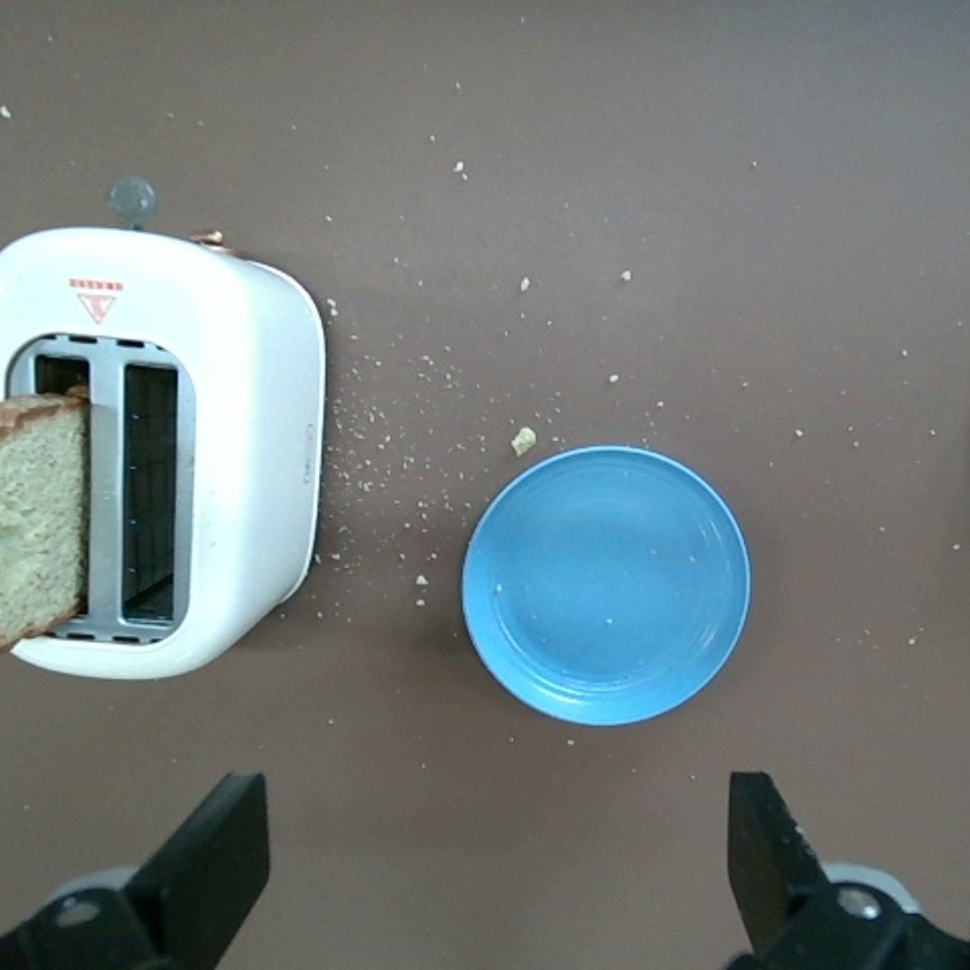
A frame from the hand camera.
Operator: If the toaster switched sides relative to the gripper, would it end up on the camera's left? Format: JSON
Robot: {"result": "no"}
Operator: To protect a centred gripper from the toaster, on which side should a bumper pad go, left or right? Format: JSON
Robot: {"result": "left"}
